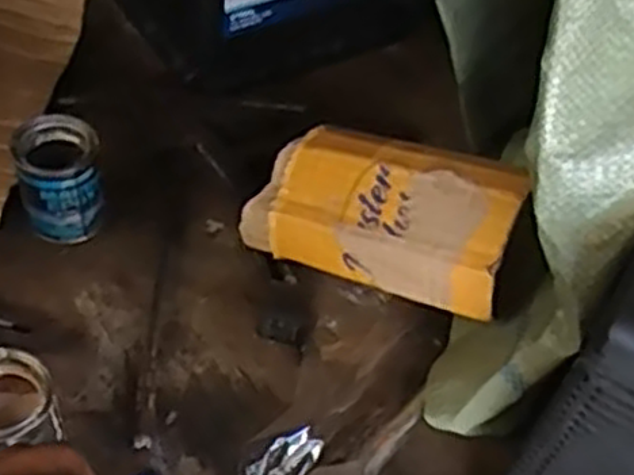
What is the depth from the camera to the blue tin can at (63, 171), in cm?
57.4
